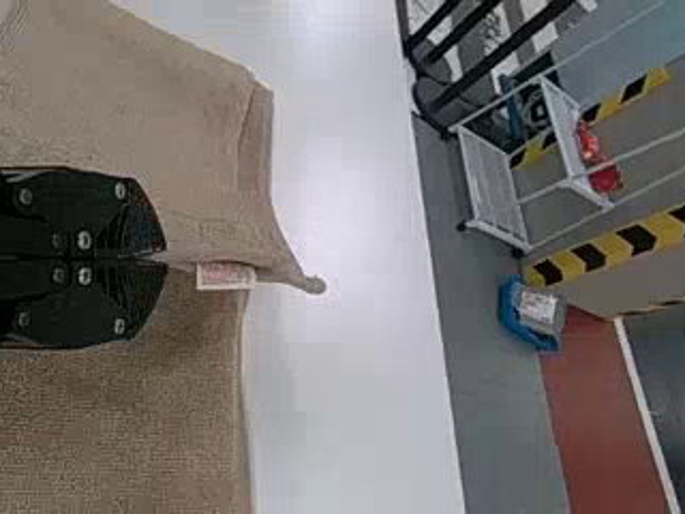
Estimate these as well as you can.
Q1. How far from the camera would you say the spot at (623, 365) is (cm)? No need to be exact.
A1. about 253cm

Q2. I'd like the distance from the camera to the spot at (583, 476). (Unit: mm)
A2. about 1918mm

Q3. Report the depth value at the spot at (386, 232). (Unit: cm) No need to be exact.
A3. about 44cm

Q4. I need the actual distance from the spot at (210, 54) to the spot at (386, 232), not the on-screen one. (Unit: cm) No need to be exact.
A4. about 22cm

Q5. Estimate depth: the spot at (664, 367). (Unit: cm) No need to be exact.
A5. about 287cm

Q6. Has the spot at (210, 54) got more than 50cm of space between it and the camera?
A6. no

